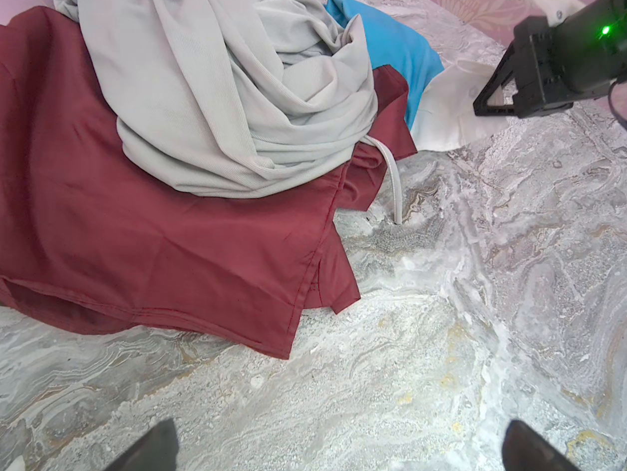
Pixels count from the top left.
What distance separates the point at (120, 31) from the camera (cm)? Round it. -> 29 centimeters
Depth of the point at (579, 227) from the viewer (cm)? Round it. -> 36 centimeters
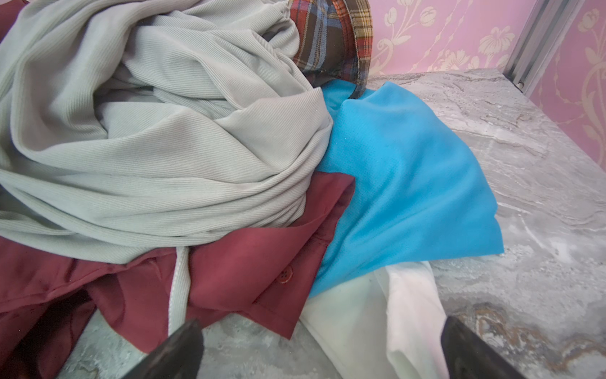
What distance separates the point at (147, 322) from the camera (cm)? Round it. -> 15 centimeters
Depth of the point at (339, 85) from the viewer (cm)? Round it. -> 29 centimeters
